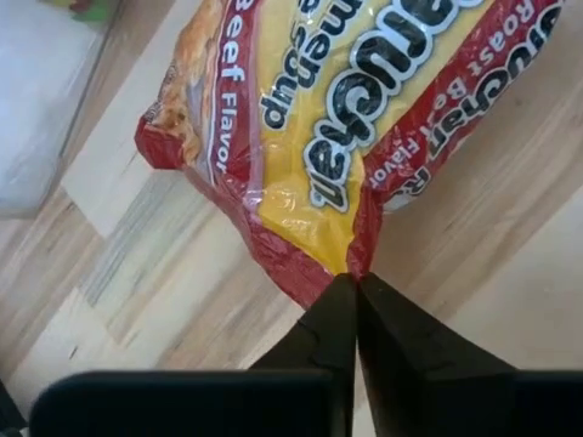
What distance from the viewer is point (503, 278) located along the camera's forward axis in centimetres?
12.0

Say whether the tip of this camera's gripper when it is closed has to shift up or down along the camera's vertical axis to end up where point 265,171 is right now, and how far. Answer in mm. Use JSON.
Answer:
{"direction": "up", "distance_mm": 33}

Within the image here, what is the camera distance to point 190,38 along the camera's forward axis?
0.129m

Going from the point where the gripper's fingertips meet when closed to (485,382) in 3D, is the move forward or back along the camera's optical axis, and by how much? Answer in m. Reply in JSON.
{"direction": "back", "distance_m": 0.070}

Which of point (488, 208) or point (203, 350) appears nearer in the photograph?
point (488, 208)

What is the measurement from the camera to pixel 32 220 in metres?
0.212

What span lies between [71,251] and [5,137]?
0.250 ft

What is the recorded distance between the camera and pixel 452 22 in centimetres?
8.9

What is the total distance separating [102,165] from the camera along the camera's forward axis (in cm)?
19.3

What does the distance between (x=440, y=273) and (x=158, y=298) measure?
119mm

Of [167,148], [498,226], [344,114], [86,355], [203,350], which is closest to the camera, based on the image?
[344,114]

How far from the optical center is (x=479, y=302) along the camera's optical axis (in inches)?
4.82

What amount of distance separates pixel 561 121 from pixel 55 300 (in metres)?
0.230

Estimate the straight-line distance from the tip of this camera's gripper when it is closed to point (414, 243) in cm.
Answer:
3.5

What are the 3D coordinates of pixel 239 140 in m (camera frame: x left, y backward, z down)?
(0.014, -0.114, -0.022)

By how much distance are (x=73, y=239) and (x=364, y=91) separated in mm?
166

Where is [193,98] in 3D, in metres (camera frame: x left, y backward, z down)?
(0.031, -0.128, -0.038)

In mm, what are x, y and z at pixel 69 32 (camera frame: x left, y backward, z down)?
(102, -190, -86)

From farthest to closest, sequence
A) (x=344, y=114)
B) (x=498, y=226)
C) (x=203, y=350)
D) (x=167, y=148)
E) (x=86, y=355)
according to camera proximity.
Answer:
(x=86, y=355), (x=203, y=350), (x=167, y=148), (x=498, y=226), (x=344, y=114)

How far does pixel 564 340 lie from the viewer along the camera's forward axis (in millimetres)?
112

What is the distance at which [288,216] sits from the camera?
109 mm

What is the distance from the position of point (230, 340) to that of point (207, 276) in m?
0.028

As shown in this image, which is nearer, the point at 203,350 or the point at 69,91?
the point at 203,350

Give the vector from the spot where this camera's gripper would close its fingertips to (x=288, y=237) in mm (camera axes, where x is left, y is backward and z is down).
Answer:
(20, -1, -15)

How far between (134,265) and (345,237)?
0.117 metres

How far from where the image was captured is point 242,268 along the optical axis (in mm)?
159
